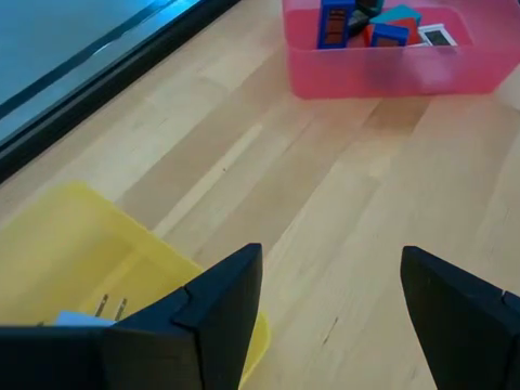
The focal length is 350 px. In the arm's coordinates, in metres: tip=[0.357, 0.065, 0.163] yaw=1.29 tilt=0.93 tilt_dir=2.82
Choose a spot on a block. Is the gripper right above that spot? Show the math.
Block: at (389, 36)
Going straight down, the gripper lands at: (298, 354)
Error right in the picture ≈ 0.086 m
Error up in the picture ≈ 0.281 m
Picture right, in the arm's axes = (cos(yaw), sin(yaw)) = (cos(1.29), sin(1.29)) = (0.277, 0.961)
Picture up, in the arm's axes = (-sin(yaw), cos(yaw)) = (-0.961, 0.277)
Move = error right · picture right + error up · picture up = 0.086 · (0.277, 0.961) + 0.281 · (-0.961, 0.277) = (-0.246, 0.160) m
Target = tip + move = (0.357, 0.065) + (-0.246, 0.160) = (0.111, 0.225) m
Length of the move = √((-0.246)² + 0.160²) = 0.293 m
Lined up (within 0.02 m)? 0.293 ≥ 0.02, so no
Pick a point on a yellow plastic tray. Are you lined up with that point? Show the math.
Yellow plastic tray: at (74, 254)
Going straight down, the gripper lands at: (298, 354)
Error right in the picture ≈ -0.181 m
Error up in the picture ≈ 0.072 m
Picture right, in the arm's axes = (cos(yaw), sin(yaw)) = (cos(1.29), sin(1.29)) = (0.277, 0.961)
Picture up, in the arm's axes = (-sin(yaw), cos(yaw)) = (-0.961, 0.277)
Move = error right · picture right + error up · picture up = -0.181 · (0.277, 0.961) + 0.072 · (-0.961, 0.277) = (-0.119, -0.154) m
Target = tip + move = (0.357, 0.065) + (-0.119, -0.154) = (0.238, -0.089) m
Length of the move = √((-0.119)² + (-0.154)²) = 0.195 m
Lined up (within 0.02 m)? 0.195 ≥ 0.02, so no
